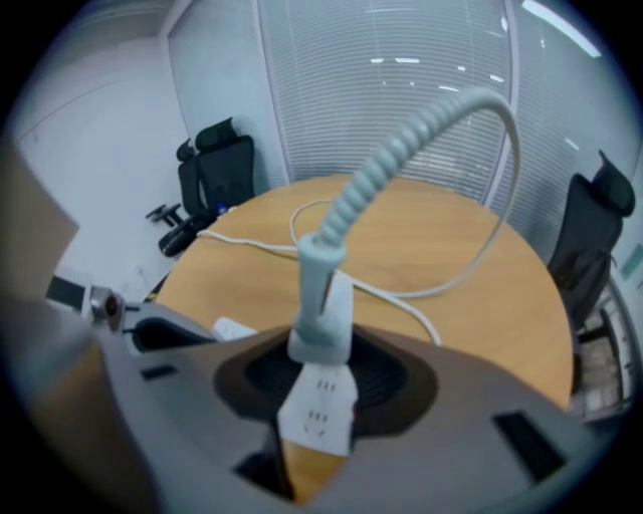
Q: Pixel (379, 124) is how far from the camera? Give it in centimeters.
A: 50.1 cm
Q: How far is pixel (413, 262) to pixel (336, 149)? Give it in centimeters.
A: 67.6 cm
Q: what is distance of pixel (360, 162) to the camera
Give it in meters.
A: 0.650 m
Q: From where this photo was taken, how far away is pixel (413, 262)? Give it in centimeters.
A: 24.0 cm
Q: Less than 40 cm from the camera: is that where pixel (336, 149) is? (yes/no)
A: no
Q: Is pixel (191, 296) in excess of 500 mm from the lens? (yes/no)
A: no
